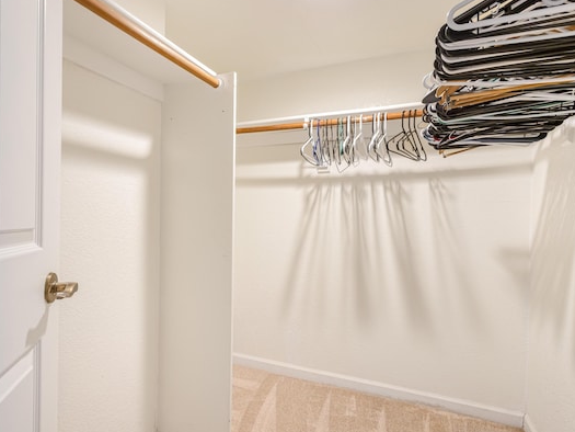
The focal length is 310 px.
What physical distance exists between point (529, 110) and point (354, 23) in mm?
1062

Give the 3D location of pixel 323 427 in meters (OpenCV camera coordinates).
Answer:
(0.20, 1.19, 1.78)

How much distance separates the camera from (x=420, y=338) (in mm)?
2060

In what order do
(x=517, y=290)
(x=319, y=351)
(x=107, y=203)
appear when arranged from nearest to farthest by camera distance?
1. (x=107, y=203)
2. (x=517, y=290)
3. (x=319, y=351)

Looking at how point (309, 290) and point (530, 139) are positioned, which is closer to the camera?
point (530, 139)

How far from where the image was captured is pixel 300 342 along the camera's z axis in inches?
90.6

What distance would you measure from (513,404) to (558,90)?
1.78 meters

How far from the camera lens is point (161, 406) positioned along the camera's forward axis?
5.14 ft

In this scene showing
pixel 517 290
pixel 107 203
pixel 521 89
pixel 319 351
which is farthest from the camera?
pixel 319 351

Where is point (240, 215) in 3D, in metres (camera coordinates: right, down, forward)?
(-0.38, 0.00, 2.44)

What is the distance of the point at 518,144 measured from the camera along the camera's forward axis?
1490 mm

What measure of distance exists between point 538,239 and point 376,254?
0.85 meters

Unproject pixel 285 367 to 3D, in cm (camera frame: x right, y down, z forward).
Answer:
(-2, 112, 231)

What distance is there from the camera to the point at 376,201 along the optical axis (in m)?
2.15

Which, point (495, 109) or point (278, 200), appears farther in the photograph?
point (278, 200)

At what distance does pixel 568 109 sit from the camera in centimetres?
120

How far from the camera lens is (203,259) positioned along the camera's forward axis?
4.93 feet

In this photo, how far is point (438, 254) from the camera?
2.04 m

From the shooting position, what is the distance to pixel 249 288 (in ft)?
7.98

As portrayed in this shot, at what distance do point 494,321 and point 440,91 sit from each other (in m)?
1.49

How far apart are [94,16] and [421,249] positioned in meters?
2.03

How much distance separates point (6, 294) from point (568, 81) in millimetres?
1472

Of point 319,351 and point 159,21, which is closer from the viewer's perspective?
point 159,21
